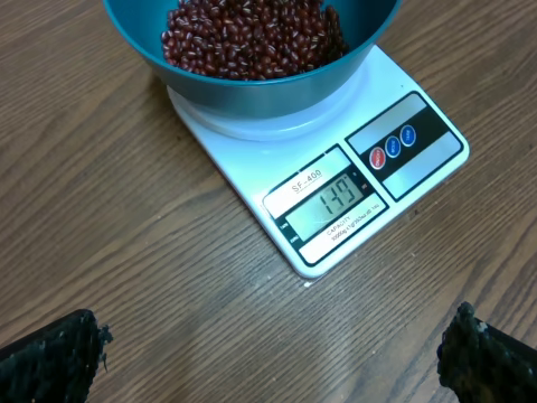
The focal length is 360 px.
### What's the straight-line gap from fingertip to the blue bowl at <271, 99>, in inches? Answer in a sentence.
It's 5.0 inches.

### In the approach direction, what's the distance between the fingertips and the display at <330, 202>, in inches? Tell me briefly.
5.7 inches forward.

### Determine whether the gripper is lined up with the display at <330, 202> to a tolerance of 0.95 inches. True or false?
false

### Can you confirm the jaws are lined up with the scale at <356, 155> to within 1 inch? True or false?
false

